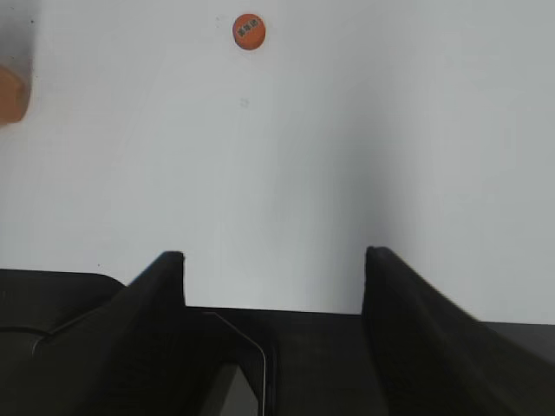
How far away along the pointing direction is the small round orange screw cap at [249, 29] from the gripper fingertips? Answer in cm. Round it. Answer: 30 centimeters.
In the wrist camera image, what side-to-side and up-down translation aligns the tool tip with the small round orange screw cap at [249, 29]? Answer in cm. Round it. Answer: Left 2 centimeters, up 5 centimeters.
